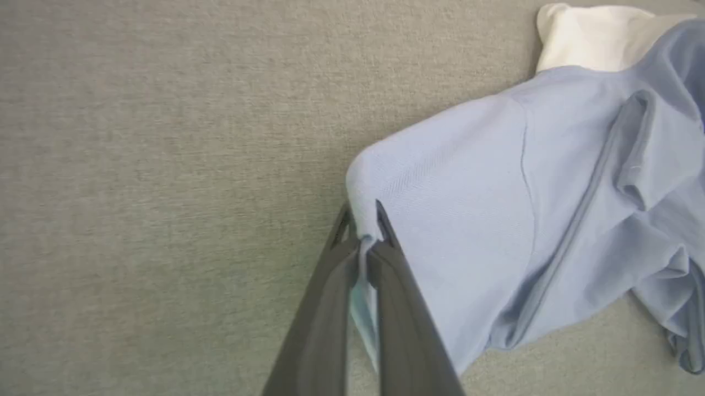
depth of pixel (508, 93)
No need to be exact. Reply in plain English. Pixel (508, 93) is at a depth of 18 cm.
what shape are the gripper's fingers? long and tapered, narrowing toward the tips
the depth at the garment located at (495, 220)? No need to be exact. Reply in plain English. The camera is separated from the garment located at (495, 220) by 16 cm.
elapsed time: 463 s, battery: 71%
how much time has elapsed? 463 s
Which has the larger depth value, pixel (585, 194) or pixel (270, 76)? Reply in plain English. Comparing how far pixel (585, 194) and pixel (270, 76) are from the camera, the farther is pixel (585, 194).
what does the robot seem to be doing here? it seems to be gripping a piece of clothing by its edge, maybe to fold or straighten it.
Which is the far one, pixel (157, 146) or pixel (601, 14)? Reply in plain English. Depth comparison of pixel (157, 146) and pixel (601, 14): the farther is pixel (601, 14).
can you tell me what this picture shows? a dark two-fingered gripper is pinching the edge of a crumpled light blue cloth with a white part, lying on a plain grayish-brown surface.
